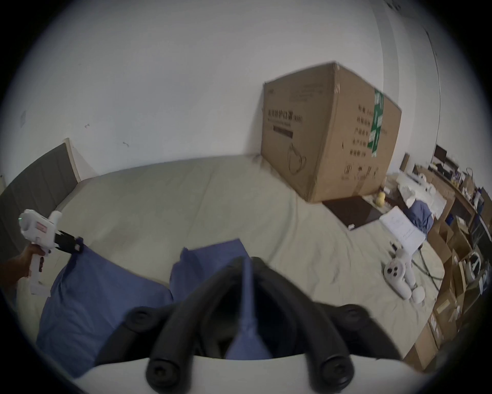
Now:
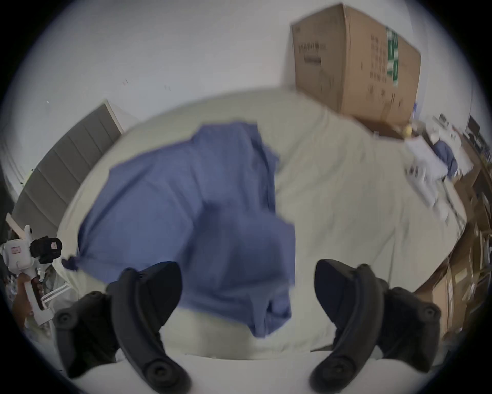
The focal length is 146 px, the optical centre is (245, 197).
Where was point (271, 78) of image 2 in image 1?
[235, 144]
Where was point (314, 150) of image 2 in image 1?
hidden
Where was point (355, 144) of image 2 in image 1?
[328, 258]
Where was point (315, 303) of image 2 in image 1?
out of view
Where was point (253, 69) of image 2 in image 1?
[216, 134]
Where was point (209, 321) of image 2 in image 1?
out of view
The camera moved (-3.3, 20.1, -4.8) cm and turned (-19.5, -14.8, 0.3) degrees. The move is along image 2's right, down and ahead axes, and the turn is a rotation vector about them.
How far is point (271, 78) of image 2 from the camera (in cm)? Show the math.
In image 1: (235, 144)
Lens distortion: too large to triangulate
Estimated depth ≈ 79.3 cm
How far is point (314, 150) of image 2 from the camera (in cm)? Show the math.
In image 1: hidden, so can't triangulate
Estimated depth ≈ 32.2 cm
